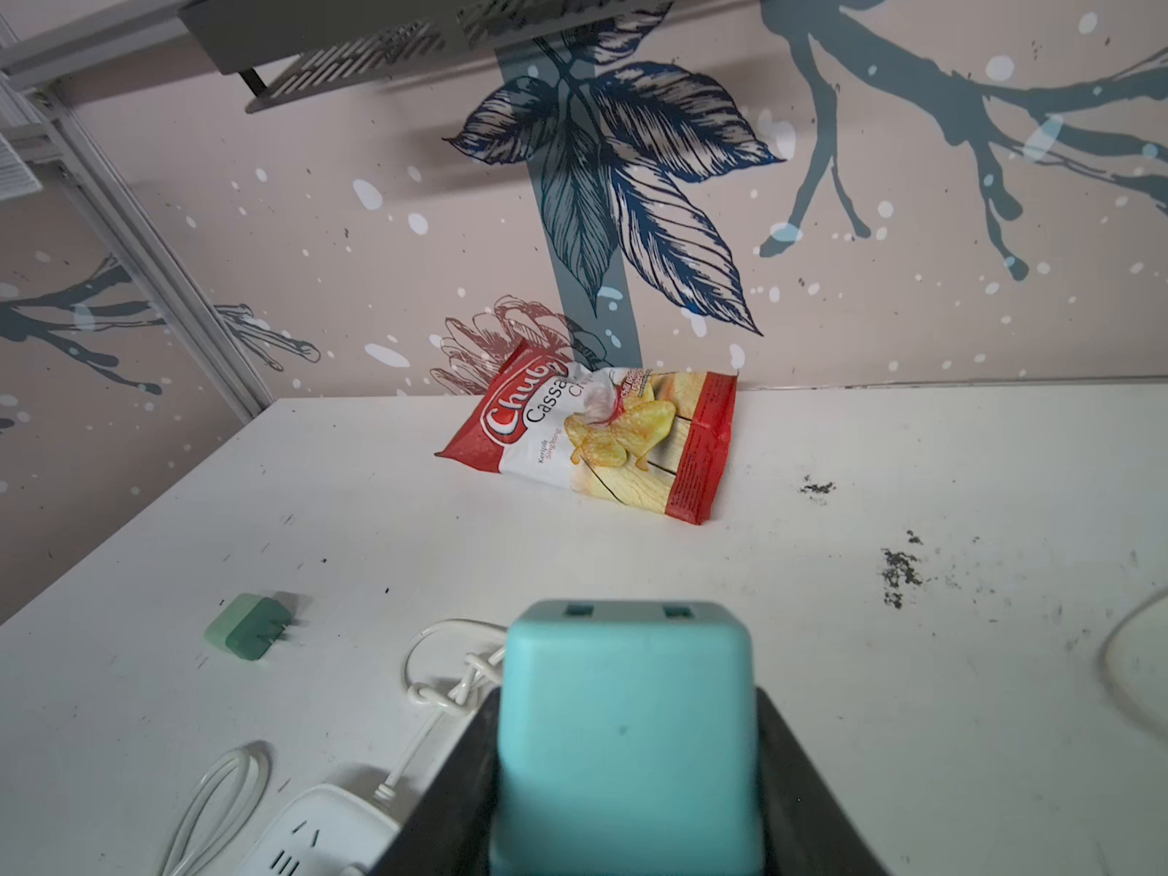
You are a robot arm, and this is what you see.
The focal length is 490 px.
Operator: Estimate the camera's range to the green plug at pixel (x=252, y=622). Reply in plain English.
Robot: The green plug at pixel (x=252, y=622) sits 0.397 m from the camera.
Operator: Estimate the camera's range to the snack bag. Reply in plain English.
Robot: The snack bag sits 0.478 m from the camera.
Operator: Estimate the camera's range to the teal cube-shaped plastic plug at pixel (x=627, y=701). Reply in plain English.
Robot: The teal cube-shaped plastic plug at pixel (x=627, y=701) sits 0.075 m from the camera.
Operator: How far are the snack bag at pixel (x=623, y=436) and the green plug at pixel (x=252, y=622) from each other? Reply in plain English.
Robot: Between the snack bag at pixel (x=623, y=436) and the green plug at pixel (x=252, y=622), the distance is 0.339 m.
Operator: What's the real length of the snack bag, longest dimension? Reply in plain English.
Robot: At full length, the snack bag measures close to 0.257 m.
